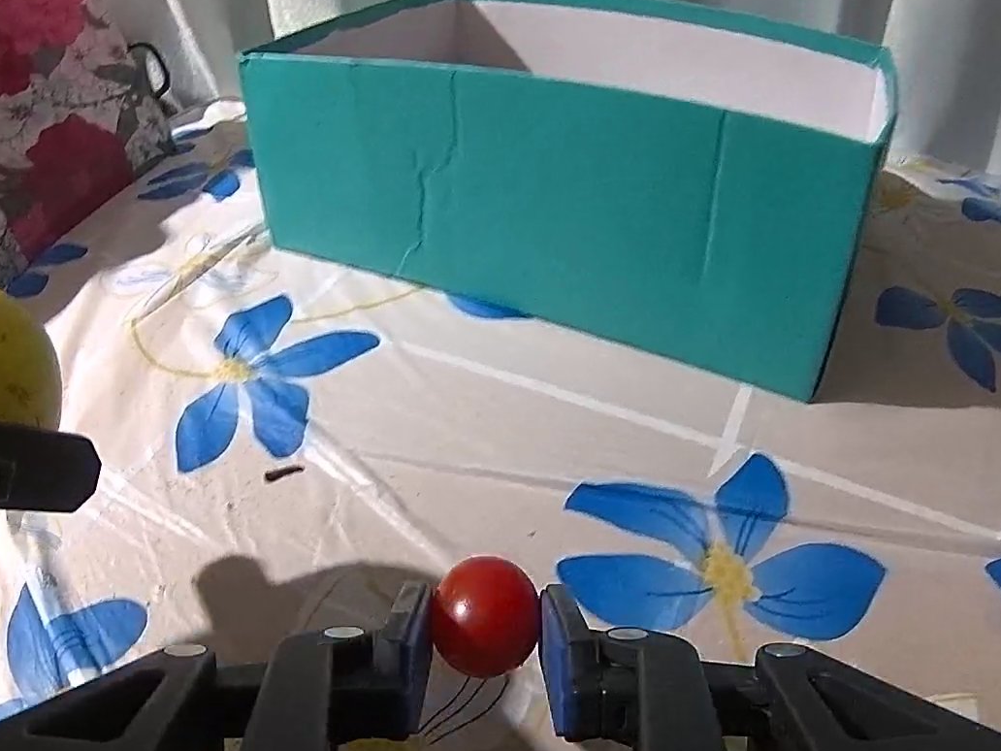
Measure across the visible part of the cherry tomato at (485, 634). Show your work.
True size: about 2.4 cm
Edge pixels: (485, 556), (485, 678)
Apparent size = 678 - 556 = 122 px
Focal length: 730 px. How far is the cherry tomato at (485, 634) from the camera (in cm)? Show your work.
Distance = focal length * true size / apparent size = 730 * 2.4 / 122 = 14.4 cm
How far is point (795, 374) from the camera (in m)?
0.262
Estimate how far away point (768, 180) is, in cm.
22.1
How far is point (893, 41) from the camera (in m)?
0.417
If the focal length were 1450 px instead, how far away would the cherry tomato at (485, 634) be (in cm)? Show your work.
Distance = focal length * true size / apparent size = 1450 * 2.4 / 122 = 28.5 cm
